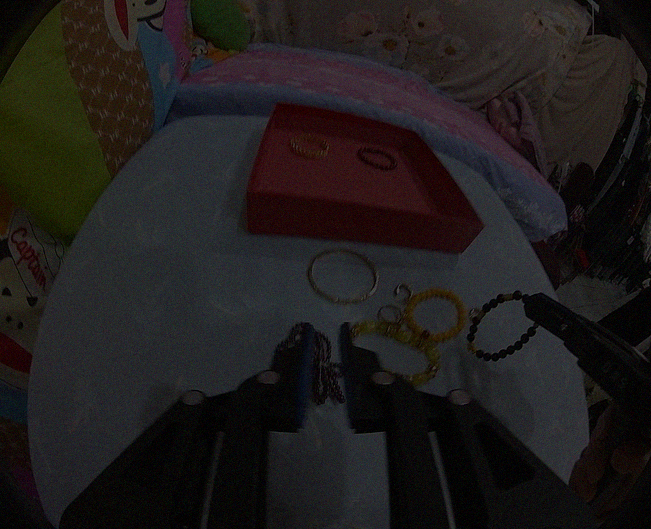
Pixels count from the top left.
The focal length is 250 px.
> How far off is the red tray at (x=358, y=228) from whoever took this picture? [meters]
~0.222 metres
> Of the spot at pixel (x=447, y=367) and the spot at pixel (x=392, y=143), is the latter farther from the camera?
Yes
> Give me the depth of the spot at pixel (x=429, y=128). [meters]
~0.469 metres
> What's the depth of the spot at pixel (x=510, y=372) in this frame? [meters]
~0.189 metres
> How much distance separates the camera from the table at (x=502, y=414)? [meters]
~0.160 metres
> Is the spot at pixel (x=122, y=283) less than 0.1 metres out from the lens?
No
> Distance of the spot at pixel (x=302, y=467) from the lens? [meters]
~0.120 metres
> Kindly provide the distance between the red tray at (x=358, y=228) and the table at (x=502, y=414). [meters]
~0.230 metres
